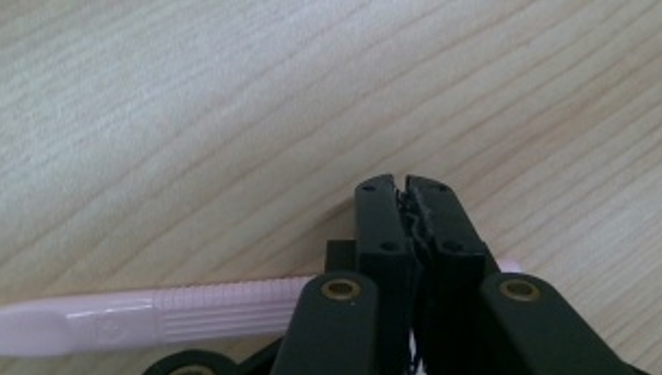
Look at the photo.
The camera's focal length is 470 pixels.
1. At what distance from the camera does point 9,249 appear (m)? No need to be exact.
0.10
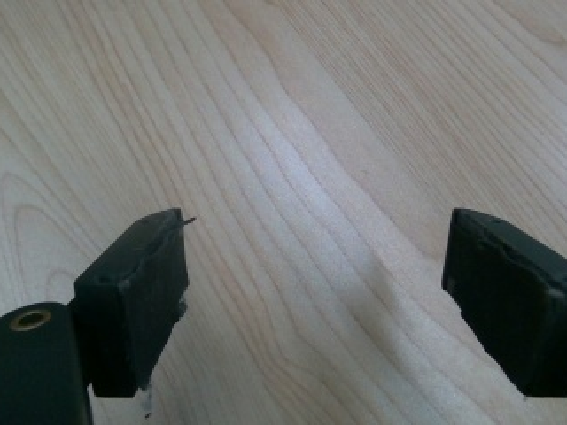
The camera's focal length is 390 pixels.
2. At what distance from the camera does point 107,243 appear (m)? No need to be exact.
0.14
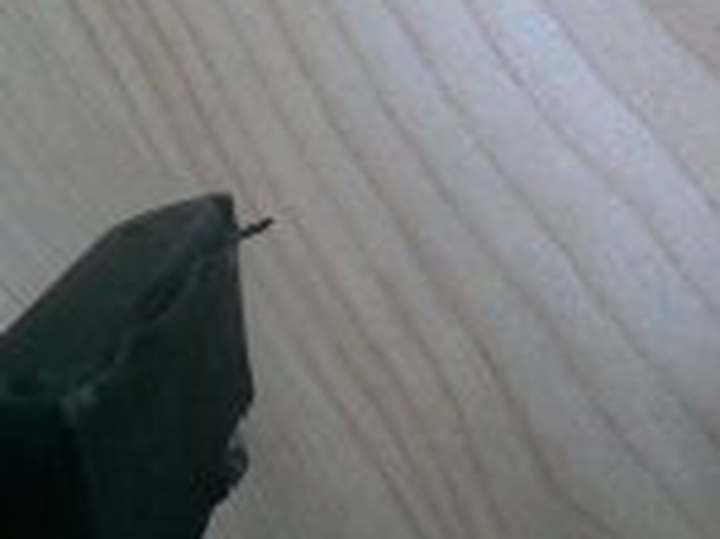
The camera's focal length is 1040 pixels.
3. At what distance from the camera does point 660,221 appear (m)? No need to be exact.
0.13
